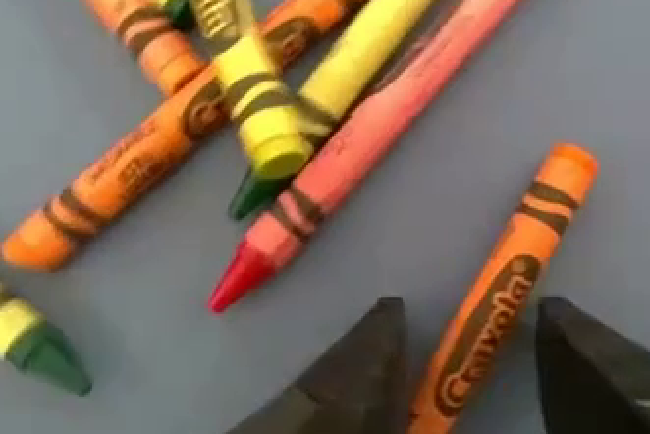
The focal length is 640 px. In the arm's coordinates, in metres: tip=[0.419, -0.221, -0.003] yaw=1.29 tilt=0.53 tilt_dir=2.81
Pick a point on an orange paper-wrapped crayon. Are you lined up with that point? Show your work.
Orange paper-wrapped crayon: pixel (489, 330)
Spot straight below the gripper: (470, 341)
Offset right in the picture ≈ 0.003 m
Offset up in the picture ≈ 0.002 m
Picture right, in the arm's axes = (cos(yaw), sin(yaw)) = (cos(1.29), sin(1.29)) = (0.277, 0.961)
Picture up, in the arm's axes = (-sin(yaw), cos(yaw)) = (-0.961, 0.277)
Move = offset right × picture right + offset up × picture up = 0.003 × (0.277, 0.961) + 0.002 × (-0.961, 0.277) = (-0.001, 0.003) m
Goal = tip + move = (0.419, -0.221) + (-0.001, 0.003) = (0.418, -0.218) m
Distance to move = √((-0.001)² + 0.003²) = 0.003 m
Lined up (within 0.02 m)? 0.003 < 0.02, so yes
